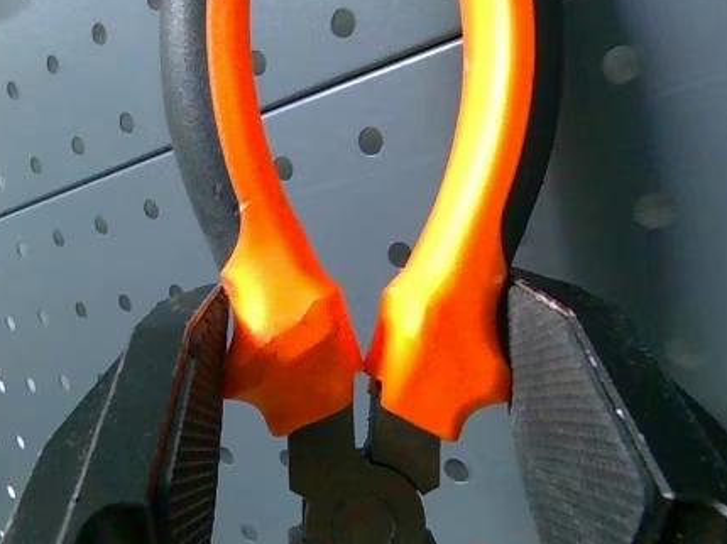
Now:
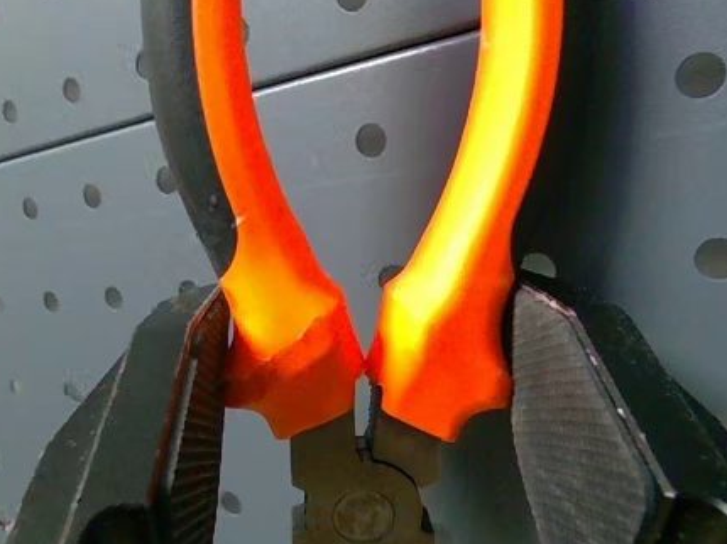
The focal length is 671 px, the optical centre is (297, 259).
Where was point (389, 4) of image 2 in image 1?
[285, 68]
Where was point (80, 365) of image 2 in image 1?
[108, 359]
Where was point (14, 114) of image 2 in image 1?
[39, 166]
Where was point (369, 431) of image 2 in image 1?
on the gripper
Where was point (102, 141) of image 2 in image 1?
[104, 182]
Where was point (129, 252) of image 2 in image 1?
[133, 267]
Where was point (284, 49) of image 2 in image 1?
hidden
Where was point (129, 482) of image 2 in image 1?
on the gripper
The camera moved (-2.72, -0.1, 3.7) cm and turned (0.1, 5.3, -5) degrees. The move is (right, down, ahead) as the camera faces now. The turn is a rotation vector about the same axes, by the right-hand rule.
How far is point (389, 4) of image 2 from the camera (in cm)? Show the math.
In image 1: (285, 68)
Lens distortion: small
Corrected for the turn = (285, 68) rotated by (-0.1, -5.3, 5) degrees = (240, 65)
Parallax in x = 240 - 389 = -149 px
Pixels from centre = 240 - 297 = -57 px
Depth = (focal length * move right - pixels from centre * move ahead) / parallax = (671 * (-2.72) - (-57) * 3.7) / (-149) = (-1825.12 - (-210.9)) / (-149) = -1614.22 / (-149) = 10.8 cm
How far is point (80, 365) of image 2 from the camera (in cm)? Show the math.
In image 1: (108, 359)
Lens distortion: small
Corrected for the turn = (108, 359) rotated by (-0.1, -5.3, 5) degrees = (31, 343)
Parallax in x = 31 - 80 = -49 px
Pixels from centre = 31 - 297 = -266 px
Depth = (focal length * move right - pixels from centre * move ahead) / parallax = (671 * (-2.72) - (-266) * 3.7) / (-49) = (-1825.12 - (-984.2)) / (-49) = -840.92 / (-49) = 17.2 cm
